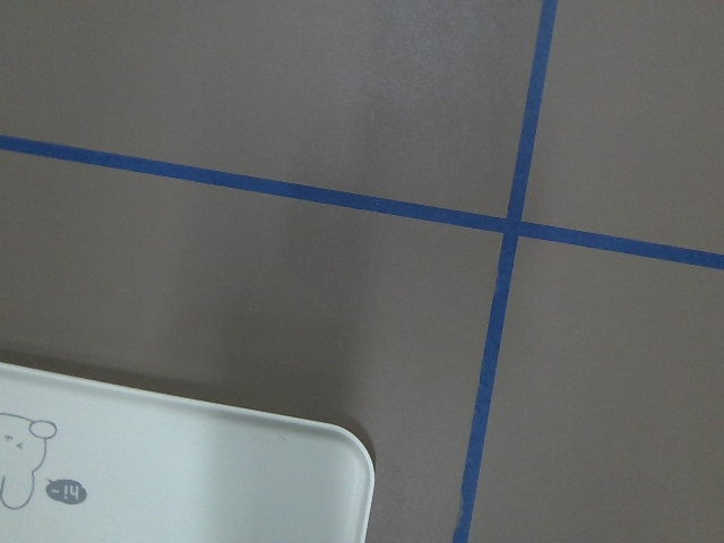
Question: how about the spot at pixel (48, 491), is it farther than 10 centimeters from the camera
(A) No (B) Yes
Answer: B

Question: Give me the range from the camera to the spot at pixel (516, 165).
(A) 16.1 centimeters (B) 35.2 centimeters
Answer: B

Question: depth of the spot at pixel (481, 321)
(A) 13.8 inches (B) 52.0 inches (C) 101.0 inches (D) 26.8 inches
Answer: A

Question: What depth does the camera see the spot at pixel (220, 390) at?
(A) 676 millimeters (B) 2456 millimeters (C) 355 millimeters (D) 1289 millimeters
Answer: C

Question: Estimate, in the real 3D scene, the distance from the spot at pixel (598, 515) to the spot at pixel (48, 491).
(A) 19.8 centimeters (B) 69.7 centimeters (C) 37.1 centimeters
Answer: C

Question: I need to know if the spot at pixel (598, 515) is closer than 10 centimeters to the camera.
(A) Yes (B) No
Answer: B

